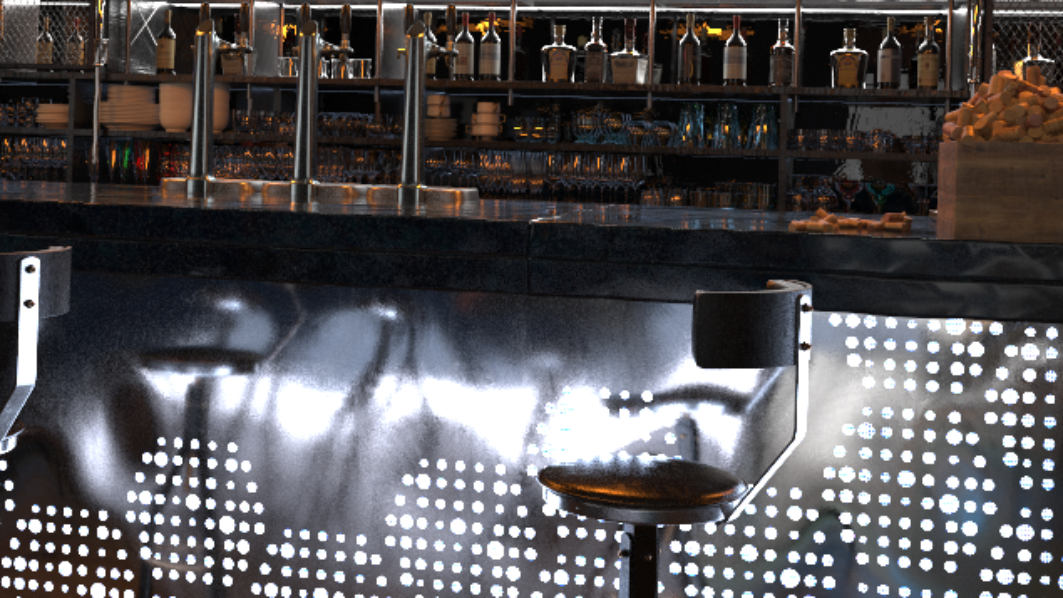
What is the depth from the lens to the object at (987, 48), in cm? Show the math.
Edge pixels: (987, 19), (986, 83)
Physical span parallel to the image plane ≈ 24.8 cm
Span in pixels = √((987 − 986)² + (83 − 19)²) = 64 px
Focal length ≈ 1480 px
Distance from the camera = focal length × physical span / span in pixels = 1480 × 24.8 / 64 = 573.5 cm
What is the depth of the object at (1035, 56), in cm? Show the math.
Edge pixels: (1026, 25), (1054, 84)
Physical span parallel to the image plane ≈ 25.1 cm
Span in pixels = √((1054 − 1026)² + (84 − 25)²) = 65 px
Distance from the camera = focal length × physical span / span in pixels = 1480 × 25.1 / 65 = 571.5 cm
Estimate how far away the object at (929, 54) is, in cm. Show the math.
Edge pixels: (928, 19), (927, 90)
Physical span parallel to the image plane ≈ 27.6 cm
Span in pixels = √((928 − 927)² + (90 − 19)²) = 71 px
Distance from the camera = focal length × physical span / span in pixels = 1480 × 27.6 / 71 = 575.3 cm
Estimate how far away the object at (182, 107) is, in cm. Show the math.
Edge pixels: (158, 107), (229, 107)
Physical span parallel to the image plane ≈ 30.4 cm
Span in pixels = 229 − 158 = 71 px
Distance from the camera = focal length × physical span / span in pixels = 1480 × 30.4 / 71 = 633.7 cm
